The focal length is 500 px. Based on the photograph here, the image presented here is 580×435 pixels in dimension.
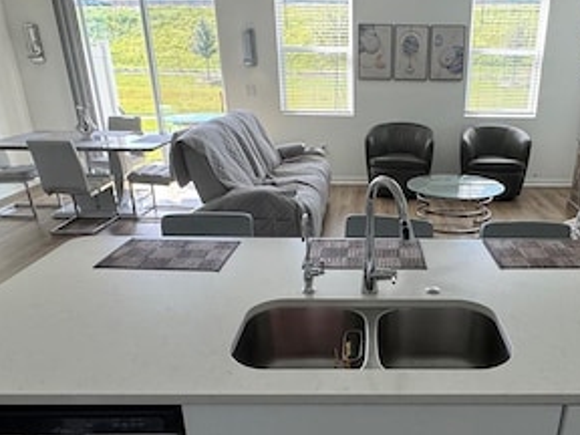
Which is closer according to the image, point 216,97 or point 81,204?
point 81,204

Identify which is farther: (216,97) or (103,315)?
(216,97)

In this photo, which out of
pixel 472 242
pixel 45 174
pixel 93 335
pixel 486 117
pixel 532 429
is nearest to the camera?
pixel 532 429

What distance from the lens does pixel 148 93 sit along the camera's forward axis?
6.62 m

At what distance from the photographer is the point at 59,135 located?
526 cm

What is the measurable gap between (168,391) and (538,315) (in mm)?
936

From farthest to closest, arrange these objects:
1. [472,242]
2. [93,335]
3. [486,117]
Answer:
[486,117], [472,242], [93,335]

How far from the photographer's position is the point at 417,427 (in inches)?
40.4

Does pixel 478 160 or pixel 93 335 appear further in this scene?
pixel 478 160

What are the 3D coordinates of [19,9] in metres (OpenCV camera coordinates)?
(-2.86, -2.24, 6.50)

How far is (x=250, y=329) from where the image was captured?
1.49 metres

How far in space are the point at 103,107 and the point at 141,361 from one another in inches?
239

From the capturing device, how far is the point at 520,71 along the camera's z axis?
570cm

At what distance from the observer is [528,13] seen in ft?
18.1

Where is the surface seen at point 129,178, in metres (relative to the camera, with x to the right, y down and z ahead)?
(-1.43, -0.34, 5.18)

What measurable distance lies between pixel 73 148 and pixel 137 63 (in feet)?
7.51

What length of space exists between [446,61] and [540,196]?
74.7 inches

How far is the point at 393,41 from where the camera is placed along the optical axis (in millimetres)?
5765

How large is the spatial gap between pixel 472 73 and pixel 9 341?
5.61 meters

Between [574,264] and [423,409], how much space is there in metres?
0.90

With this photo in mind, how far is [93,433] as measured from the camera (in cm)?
116

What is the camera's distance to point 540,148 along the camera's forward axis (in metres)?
5.79

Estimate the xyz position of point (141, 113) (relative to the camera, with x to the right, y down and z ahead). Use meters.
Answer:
(-1.69, -1.21, 6.72)
